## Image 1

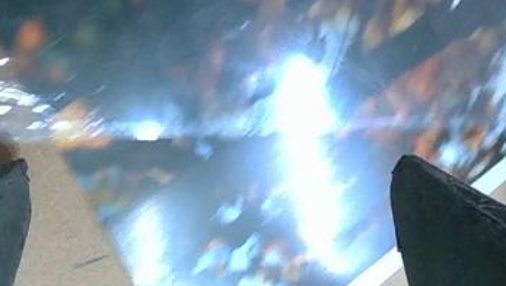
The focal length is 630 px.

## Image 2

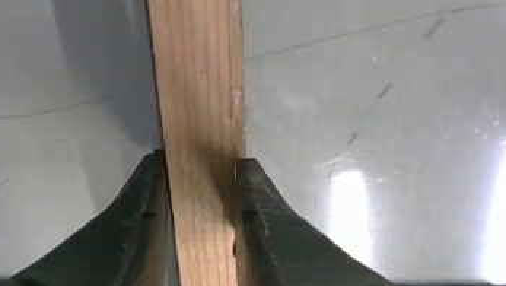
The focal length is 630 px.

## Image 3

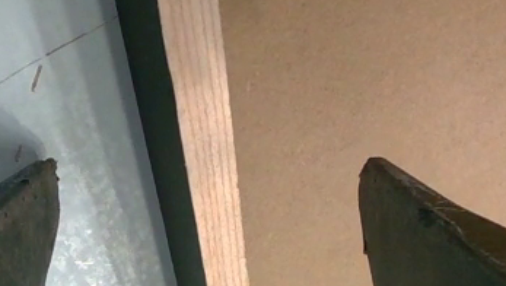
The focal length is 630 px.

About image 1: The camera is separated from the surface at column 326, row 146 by 216 mm.
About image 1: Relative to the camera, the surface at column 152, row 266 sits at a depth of 195 mm.
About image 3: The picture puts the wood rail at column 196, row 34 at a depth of 139 mm.
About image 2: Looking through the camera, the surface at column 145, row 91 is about 144 mm away.
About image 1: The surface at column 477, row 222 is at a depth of 104 mm.
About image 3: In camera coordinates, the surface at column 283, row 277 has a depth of 236 mm.
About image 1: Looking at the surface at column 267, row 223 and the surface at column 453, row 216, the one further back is the surface at column 267, row 223.
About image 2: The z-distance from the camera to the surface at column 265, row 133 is 159 mm.
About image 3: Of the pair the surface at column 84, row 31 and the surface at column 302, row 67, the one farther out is the surface at column 302, row 67.
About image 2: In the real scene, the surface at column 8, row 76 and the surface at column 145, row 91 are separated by 31 mm, point to point.
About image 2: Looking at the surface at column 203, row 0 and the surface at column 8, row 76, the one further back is the surface at column 8, row 76.
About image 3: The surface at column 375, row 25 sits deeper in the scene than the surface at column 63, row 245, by 26 mm.
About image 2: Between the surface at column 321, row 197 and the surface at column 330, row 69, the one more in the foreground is the surface at column 330, row 69.
